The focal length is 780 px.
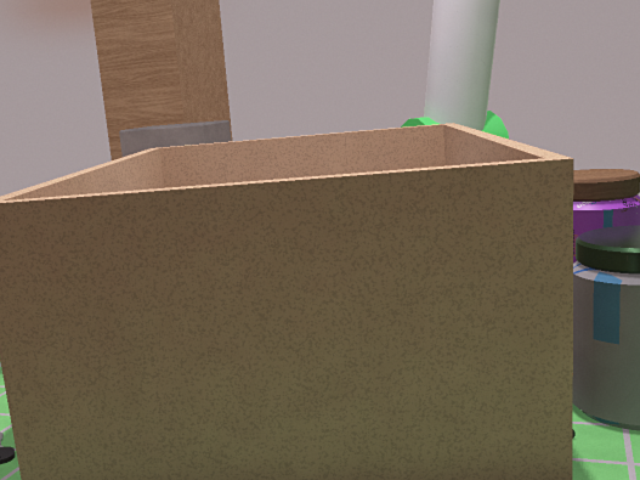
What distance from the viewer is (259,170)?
2.557 feet

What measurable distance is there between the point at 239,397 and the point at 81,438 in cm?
9.2

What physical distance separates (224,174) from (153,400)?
398mm

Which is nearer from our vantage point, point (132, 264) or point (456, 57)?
point (132, 264)

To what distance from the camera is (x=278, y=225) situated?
0.394 meters

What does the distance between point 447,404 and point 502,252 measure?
8.4cm

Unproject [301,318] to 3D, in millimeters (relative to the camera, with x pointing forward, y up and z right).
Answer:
(403, -41, -9)

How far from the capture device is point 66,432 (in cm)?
41.8

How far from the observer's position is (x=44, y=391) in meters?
0.413

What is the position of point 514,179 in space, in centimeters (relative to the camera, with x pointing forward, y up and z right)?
(38.7, 2.9, 9.3)

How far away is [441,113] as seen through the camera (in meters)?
0.960

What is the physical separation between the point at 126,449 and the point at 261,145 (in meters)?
0.415

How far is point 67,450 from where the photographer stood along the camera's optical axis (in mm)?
420

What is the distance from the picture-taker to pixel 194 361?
40.8 cm

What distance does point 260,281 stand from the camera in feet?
1.310

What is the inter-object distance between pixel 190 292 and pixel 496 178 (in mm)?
163

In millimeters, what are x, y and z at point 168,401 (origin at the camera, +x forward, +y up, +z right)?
(413, -87, -81)

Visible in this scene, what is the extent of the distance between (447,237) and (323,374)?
9.5 cm

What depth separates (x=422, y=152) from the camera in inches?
30.43
